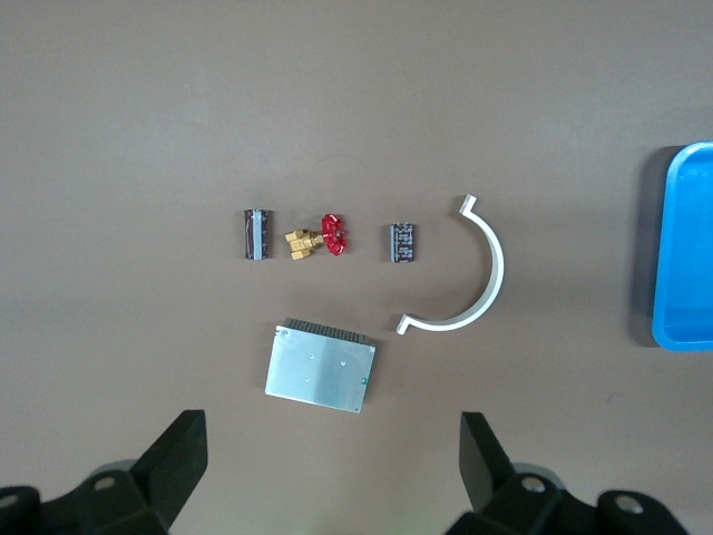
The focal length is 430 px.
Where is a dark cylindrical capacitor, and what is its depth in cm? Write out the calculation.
Location: (256, 217)
Edge pixels: (257, 208), (257, 259)
Span in the image = 259 - 208 = 51 px
Physical span ≈ 6.2 cm
Depth = focal length · physical span / span in the image = 430 · 6.2 / 51 = 52.3 cm
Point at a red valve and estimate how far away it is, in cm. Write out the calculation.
Location: (332, 229)
Edge pixels: (327, 214), (340, 253)
Span in the image = √((340 - 327)² + (253 - 214)²) = 41 px
Physical span ≈ 5.1 cm
Depth = focal length · physical span / span in the image = 430 · 5.1 / 41 = 53.5 cm
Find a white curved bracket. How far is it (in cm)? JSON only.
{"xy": [481, 305], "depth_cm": 55.5}
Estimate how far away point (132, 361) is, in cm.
60.4
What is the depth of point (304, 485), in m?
0.641
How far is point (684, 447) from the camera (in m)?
0.621
